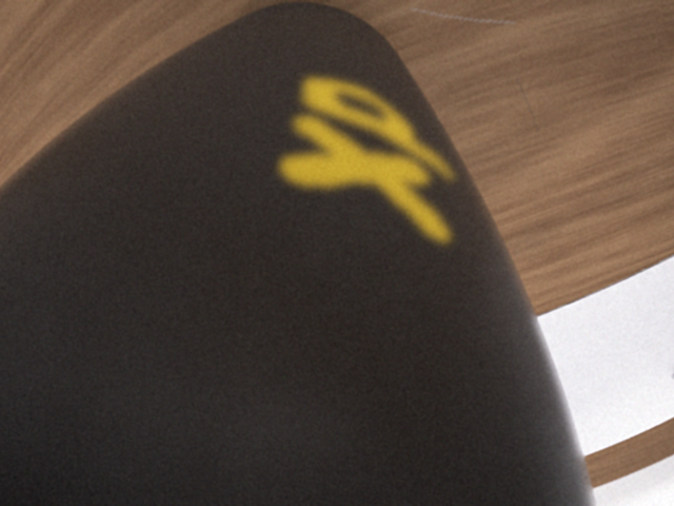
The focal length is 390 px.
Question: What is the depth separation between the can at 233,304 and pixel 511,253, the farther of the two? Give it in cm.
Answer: 13.7

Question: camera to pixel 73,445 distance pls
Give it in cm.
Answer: 0.7

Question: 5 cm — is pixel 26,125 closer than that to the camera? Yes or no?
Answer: No.

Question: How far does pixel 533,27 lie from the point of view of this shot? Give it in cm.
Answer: 9.1

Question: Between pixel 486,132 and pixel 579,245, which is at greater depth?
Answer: pixel 579,245

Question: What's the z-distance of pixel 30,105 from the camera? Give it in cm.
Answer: 10.4

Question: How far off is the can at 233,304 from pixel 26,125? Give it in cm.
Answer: 15.8

